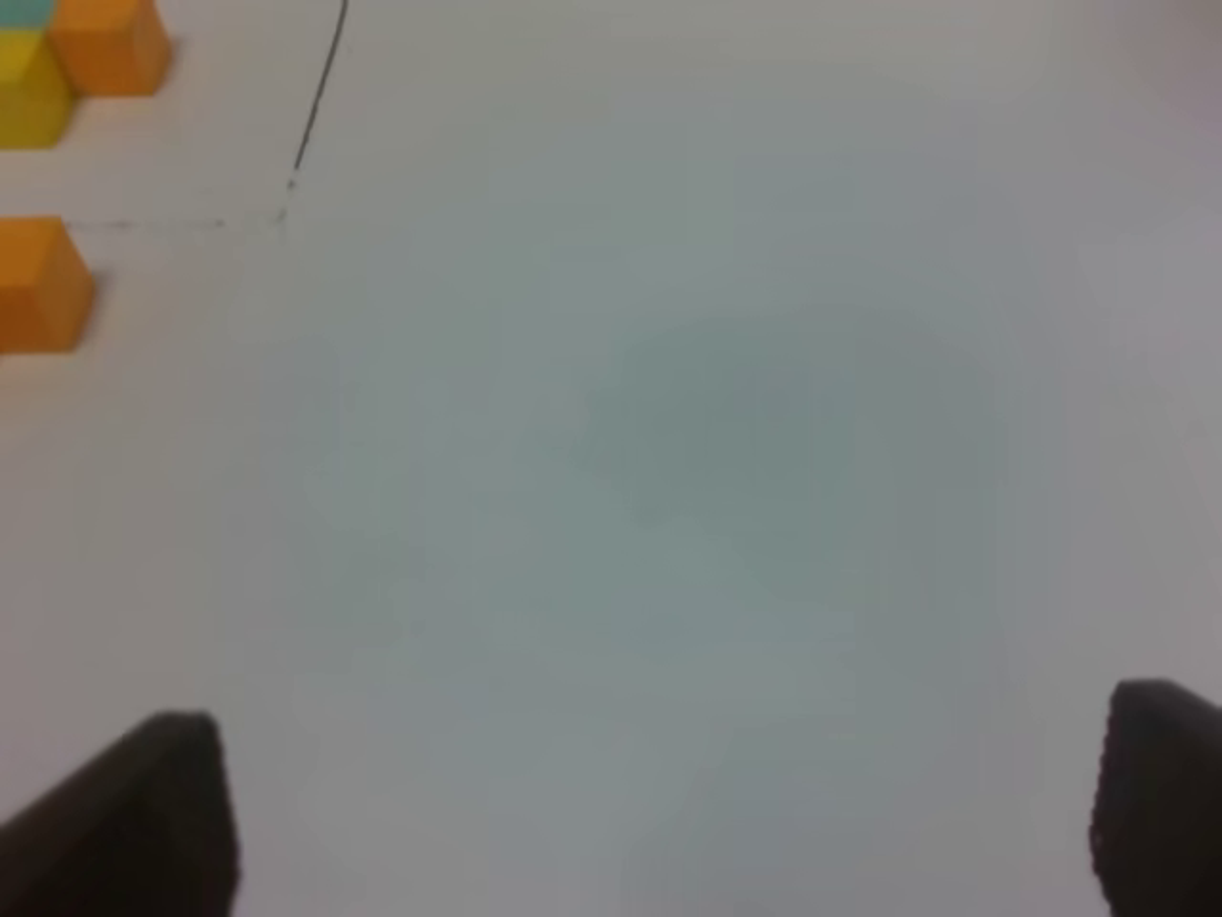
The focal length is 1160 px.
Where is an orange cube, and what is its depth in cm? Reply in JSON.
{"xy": [39, 285], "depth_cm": 38.1}
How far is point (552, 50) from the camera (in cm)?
50.2
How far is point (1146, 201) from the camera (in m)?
0.45
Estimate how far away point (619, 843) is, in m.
0.30
